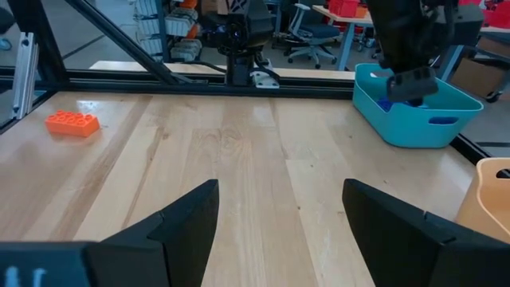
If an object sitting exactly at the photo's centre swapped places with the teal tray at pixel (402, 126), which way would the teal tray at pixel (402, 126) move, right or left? Left
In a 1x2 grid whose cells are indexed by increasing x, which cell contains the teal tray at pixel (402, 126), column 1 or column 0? Column 1
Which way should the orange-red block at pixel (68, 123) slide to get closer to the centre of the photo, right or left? Right
